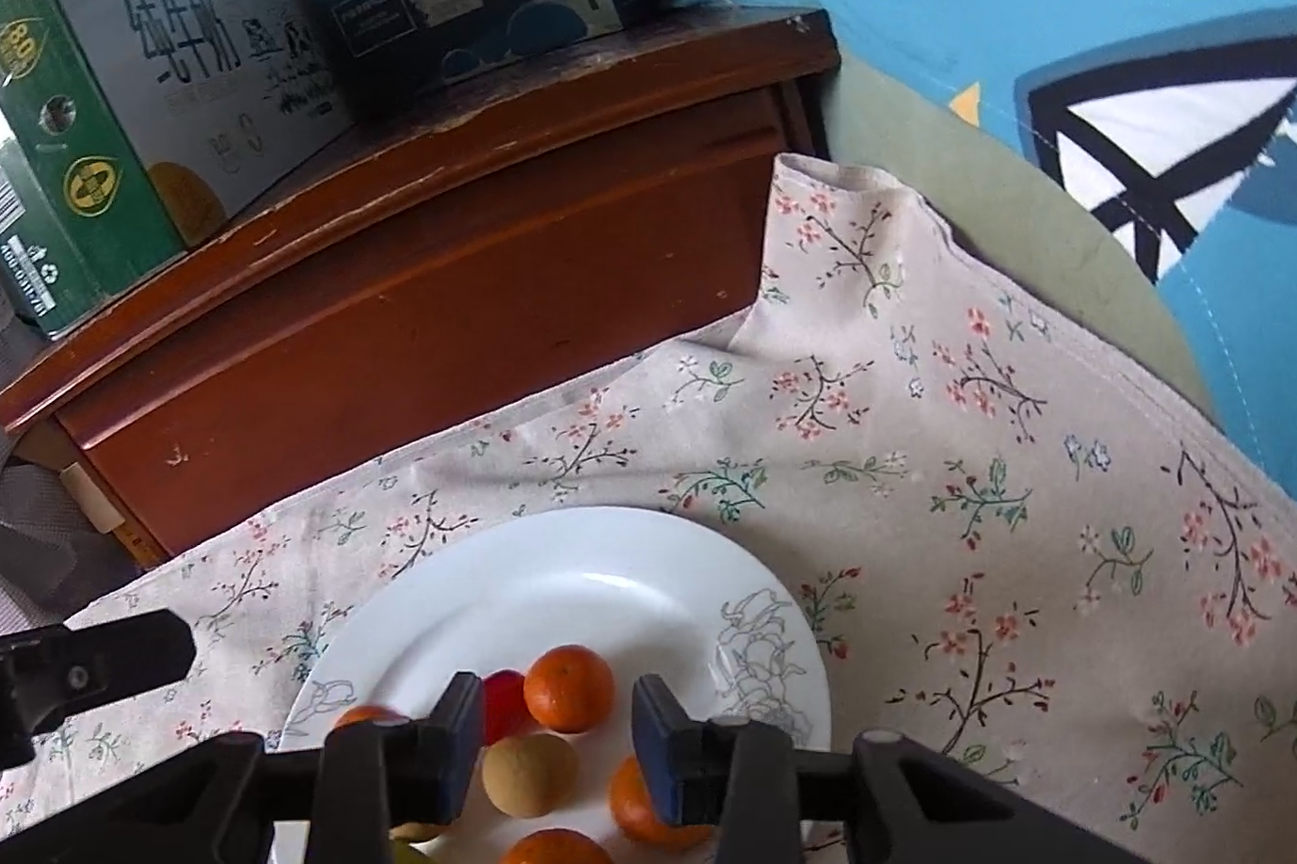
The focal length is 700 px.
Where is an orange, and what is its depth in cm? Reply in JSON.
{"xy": [568, 689], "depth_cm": 21.9}
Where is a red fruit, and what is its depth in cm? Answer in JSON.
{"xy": [504, 689], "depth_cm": 23.5}
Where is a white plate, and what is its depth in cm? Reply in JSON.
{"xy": [641, 587], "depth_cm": 26.2}
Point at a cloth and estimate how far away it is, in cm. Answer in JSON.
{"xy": [1032, 566], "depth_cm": 20.5}
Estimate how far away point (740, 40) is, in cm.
24.3
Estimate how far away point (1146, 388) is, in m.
0.134
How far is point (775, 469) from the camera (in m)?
0.280
